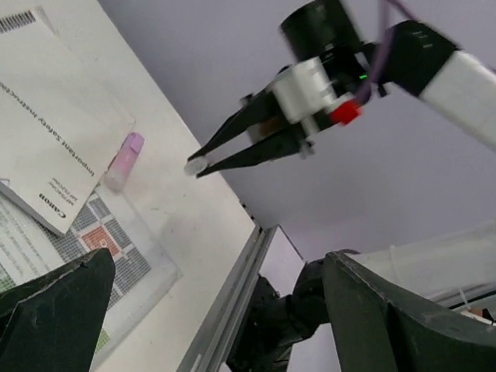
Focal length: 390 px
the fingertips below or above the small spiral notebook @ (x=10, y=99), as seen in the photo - below
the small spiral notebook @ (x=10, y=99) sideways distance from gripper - left: 20.1 centimeters
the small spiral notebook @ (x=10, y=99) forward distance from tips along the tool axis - 22.9 centimeters
